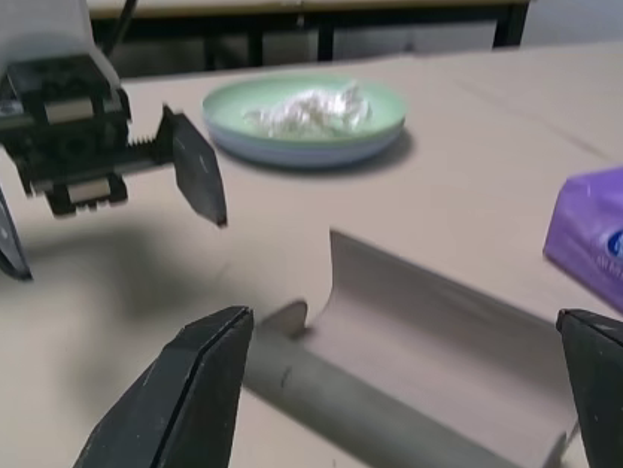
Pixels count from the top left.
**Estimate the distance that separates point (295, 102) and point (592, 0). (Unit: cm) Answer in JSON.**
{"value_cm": 149.6}

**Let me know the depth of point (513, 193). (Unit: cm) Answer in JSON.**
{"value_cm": 48.5}

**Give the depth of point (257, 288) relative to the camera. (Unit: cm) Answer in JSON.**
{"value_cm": 35.5}

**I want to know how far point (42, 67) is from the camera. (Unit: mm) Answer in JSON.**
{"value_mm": 258}

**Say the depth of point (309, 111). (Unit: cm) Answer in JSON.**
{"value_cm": 50.0}

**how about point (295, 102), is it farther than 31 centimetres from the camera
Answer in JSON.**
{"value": true}

